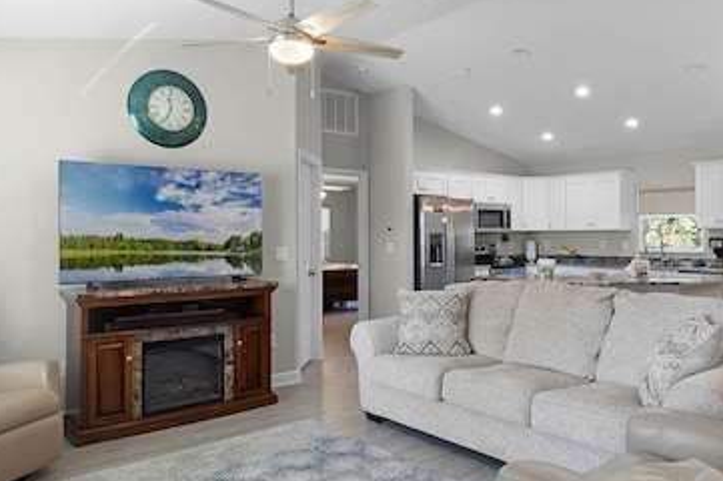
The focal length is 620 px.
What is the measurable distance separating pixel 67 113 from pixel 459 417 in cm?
347

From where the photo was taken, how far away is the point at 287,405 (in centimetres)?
488

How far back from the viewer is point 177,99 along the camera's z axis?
4961mm

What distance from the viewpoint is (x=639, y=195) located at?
8201 millimetres

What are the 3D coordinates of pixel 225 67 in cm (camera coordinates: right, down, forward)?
(-111, -144, 521)

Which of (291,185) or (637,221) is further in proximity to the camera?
(637,221)

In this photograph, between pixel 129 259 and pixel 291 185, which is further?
pixel 291 185

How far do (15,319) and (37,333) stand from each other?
0.57 feet

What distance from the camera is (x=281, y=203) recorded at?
5465mm

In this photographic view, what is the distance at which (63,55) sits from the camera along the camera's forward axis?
4.61m

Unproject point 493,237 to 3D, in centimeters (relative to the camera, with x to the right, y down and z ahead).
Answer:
(202, -5, 929)

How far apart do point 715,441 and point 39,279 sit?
4279 mm

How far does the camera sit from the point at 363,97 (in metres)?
7.76

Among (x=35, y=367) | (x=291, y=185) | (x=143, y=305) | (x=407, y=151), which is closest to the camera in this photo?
(x=35, y=367)

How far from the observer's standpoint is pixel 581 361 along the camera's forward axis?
11.6ft

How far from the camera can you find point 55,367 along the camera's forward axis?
3850 millimetres

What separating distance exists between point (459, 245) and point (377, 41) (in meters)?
2.98

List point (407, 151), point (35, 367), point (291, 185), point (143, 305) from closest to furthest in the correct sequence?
point (35, 367) < point (143, 305) < point (291, 185) < point (407, 151)

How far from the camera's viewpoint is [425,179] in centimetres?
810

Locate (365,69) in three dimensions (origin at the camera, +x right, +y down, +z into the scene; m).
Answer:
(0.06, -1.93, 6.96)

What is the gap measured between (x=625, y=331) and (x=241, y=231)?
10.1ft

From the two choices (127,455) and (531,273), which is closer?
(127,455)

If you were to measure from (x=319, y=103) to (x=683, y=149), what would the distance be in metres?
4.65
